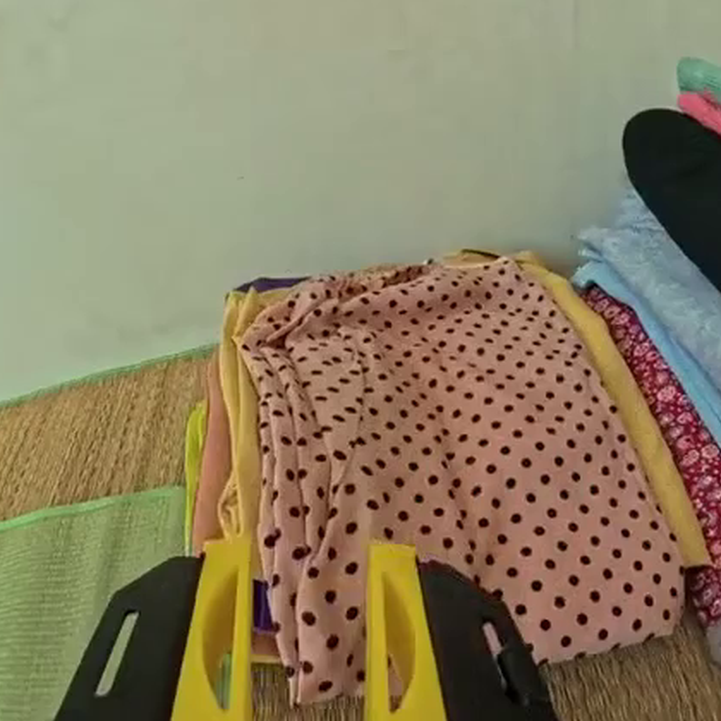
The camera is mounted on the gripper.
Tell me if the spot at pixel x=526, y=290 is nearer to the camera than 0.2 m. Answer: No.
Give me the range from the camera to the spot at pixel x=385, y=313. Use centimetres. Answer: 42.6 cm.
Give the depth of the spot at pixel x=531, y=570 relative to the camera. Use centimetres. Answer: 23.0 cm.
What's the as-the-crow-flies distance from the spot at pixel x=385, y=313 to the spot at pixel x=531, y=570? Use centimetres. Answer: 25.3 cm.
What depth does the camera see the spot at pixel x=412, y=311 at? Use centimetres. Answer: 43.0 cm.
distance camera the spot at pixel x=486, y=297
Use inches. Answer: 18.0 in.
